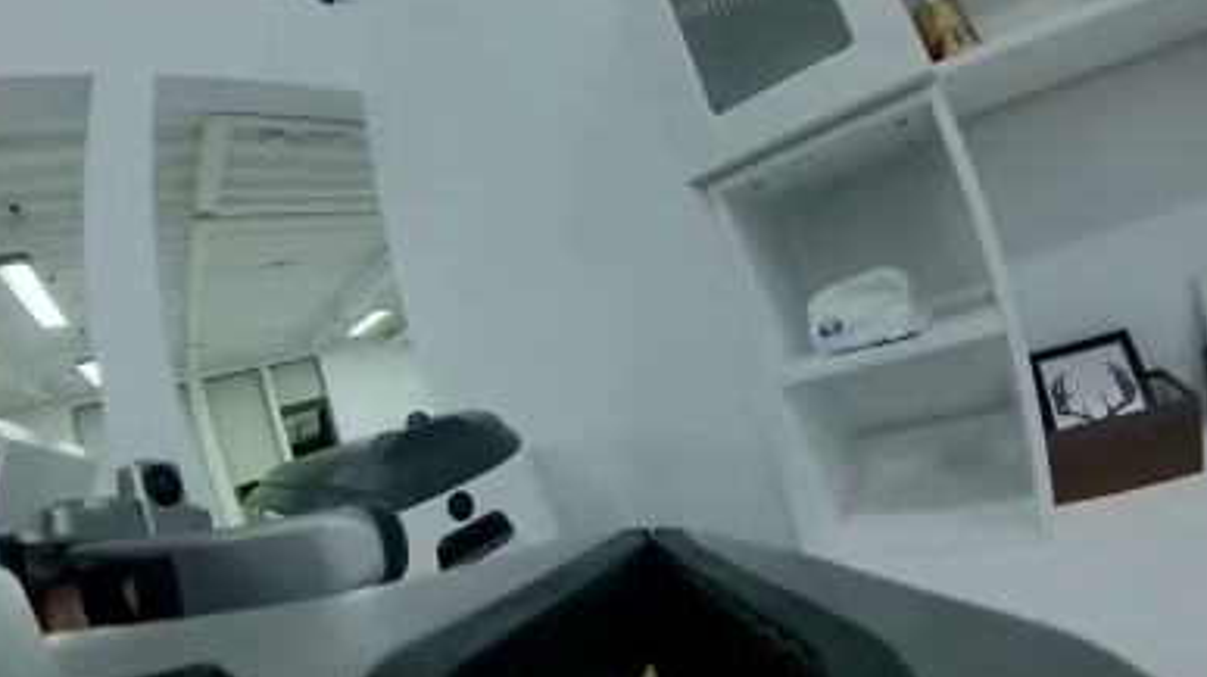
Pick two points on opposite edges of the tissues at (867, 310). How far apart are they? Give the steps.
Actual size ≈ 12.1 cm
Edges: (810, 330), (913, 296)
Apparent size = √((913 − 810)² + (330 − 296)²) = 108 px
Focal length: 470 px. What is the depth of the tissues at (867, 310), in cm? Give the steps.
Distance = focal length × actual size / apparent size = 470 × 12.1 / 108 = 52.7 cm
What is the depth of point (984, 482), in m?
0.540
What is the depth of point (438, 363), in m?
1.458
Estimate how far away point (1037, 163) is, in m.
0.542
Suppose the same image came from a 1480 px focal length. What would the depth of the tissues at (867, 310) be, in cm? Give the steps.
Distance = focal length × actual size / apparent size = 1480 × 12.1 / 108 = 165.8 cm
